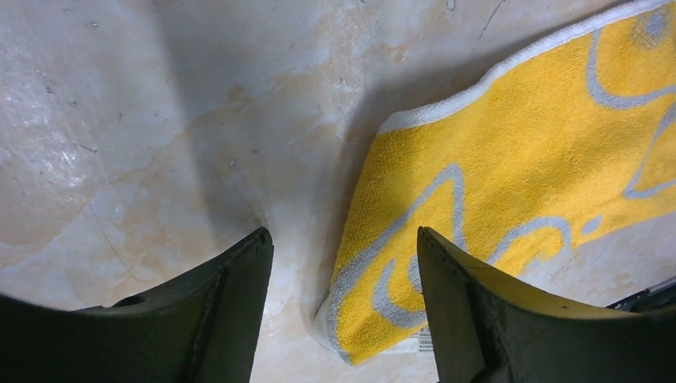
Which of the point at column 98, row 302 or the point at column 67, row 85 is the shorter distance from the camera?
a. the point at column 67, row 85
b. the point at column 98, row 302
a

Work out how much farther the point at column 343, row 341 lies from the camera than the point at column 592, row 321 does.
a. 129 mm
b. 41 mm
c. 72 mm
a

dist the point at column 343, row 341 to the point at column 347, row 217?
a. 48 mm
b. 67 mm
b

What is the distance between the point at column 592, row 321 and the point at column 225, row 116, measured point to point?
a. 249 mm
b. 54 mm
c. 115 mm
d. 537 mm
c

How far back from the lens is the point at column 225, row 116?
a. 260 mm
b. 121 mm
b

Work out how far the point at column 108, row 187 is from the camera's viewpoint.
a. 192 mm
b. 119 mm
b

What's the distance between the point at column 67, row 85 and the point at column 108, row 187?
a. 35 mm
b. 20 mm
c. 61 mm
a

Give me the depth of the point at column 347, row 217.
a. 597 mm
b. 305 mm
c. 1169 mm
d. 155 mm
d

